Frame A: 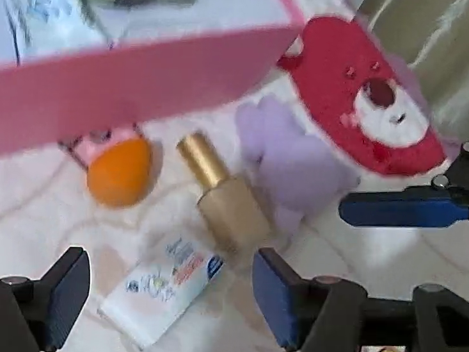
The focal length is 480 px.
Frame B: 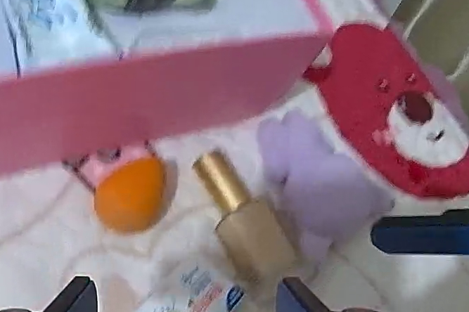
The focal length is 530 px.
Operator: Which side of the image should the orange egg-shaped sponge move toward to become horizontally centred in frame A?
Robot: right
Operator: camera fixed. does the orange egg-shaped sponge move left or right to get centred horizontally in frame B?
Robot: right
